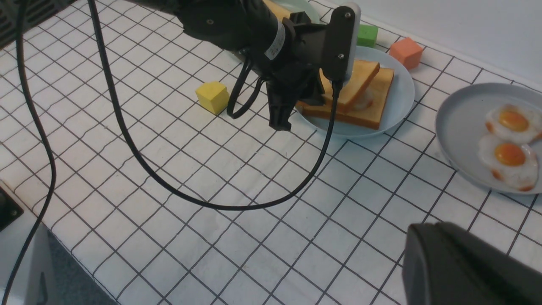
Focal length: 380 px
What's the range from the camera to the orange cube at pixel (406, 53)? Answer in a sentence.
The scene depth at the orange cube at pixel (406, 53) is 611mm.
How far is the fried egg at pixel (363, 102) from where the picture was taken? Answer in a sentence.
From the viewpoint of this photo, the fried egg at pixel (363, 102) is 554mm away.
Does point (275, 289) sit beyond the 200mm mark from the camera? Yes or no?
yes
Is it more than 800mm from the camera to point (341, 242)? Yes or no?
no
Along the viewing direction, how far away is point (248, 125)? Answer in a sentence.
Along the camera's viewing axis, point (248, 125) is 604mm out.
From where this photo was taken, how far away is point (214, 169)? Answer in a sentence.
The camera is separated from point (214, 169) by 561mm.
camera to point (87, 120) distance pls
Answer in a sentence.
The distance between the lens and point (87, 120) is 640mm.
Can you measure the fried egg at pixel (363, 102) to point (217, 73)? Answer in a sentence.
The estimated distance from point (217, 73) to the fried egg at pixel (363, 102) is 268mm.
